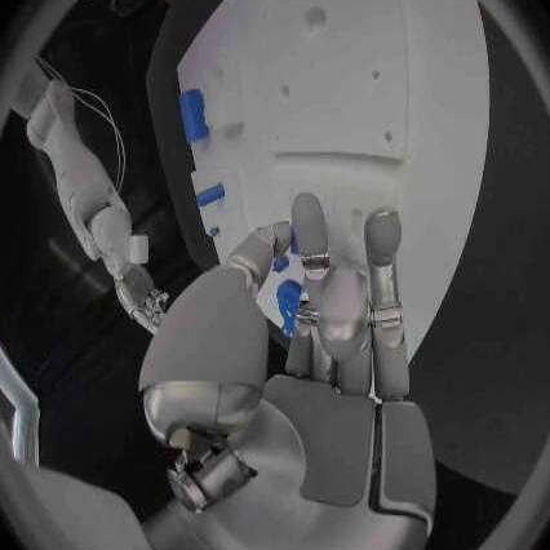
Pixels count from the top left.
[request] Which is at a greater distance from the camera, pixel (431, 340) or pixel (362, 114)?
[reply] pixel (431, 340)
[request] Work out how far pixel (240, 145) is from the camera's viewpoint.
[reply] 7.2 inches
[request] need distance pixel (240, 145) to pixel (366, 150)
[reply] 5.6 inches
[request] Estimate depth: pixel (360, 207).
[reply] 4.5 inches
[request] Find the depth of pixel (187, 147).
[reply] 11.5 inches
